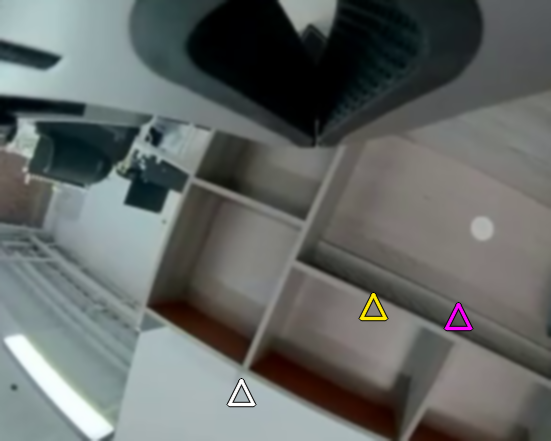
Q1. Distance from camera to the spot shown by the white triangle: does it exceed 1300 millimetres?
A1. No.

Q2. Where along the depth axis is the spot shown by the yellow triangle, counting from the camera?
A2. Approximately 532 millimetres.

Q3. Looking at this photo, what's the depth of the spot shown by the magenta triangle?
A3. Approximately 463 millimetres.

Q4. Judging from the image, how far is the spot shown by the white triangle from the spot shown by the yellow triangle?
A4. Approximately 361 millimetres.

